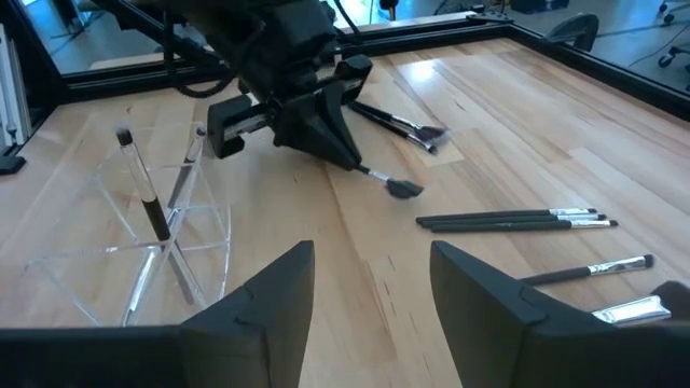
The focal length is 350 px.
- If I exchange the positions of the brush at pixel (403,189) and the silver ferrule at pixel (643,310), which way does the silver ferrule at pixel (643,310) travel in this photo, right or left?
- left
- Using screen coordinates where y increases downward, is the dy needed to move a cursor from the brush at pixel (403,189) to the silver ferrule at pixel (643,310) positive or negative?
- positive
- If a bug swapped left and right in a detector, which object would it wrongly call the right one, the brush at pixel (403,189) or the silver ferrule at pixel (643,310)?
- the brush
